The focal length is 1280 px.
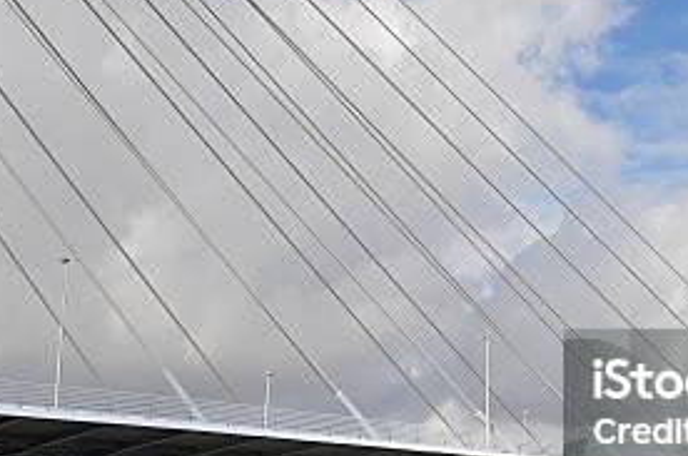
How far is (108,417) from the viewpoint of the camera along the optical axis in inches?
1446

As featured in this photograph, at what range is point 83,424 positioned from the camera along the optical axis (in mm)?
36743

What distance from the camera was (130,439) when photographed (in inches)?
1589

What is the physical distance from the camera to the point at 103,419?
120 feet

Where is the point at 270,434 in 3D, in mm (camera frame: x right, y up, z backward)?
(-2240, -6386, -39636)

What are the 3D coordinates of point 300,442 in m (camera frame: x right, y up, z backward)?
(-1.37, -6.84, -40.92)

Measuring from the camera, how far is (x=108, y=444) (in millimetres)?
41602

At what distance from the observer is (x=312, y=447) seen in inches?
1650

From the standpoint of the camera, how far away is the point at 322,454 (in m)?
44.2

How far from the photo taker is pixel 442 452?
44897 mm

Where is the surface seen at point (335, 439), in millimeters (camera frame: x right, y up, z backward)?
(-265, -6896, -41667)

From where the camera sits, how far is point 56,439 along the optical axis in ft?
131
